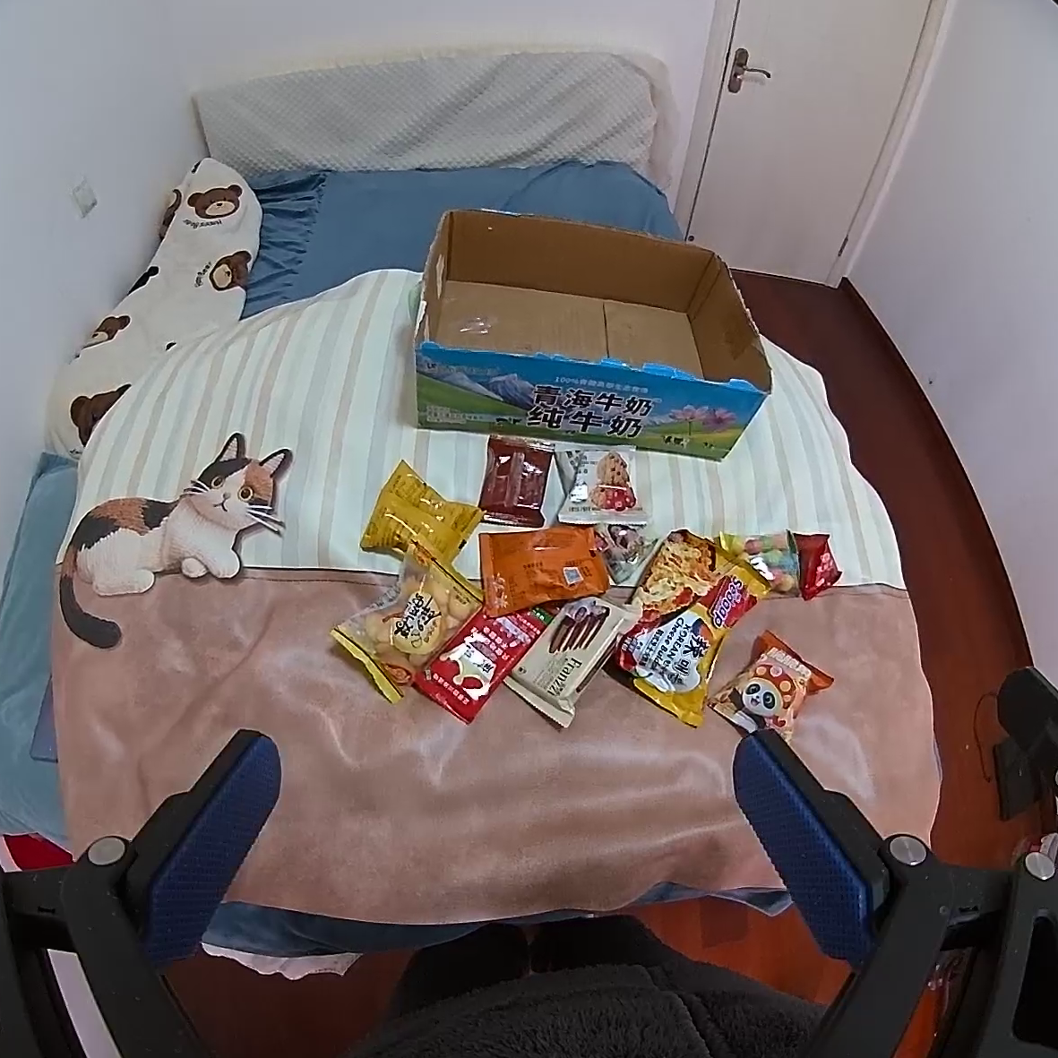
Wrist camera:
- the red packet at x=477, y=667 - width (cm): 5.4
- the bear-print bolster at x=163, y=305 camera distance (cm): 104.1
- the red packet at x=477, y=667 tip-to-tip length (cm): 10.1
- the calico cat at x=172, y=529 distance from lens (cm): 47.2
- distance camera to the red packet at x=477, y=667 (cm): 46.0
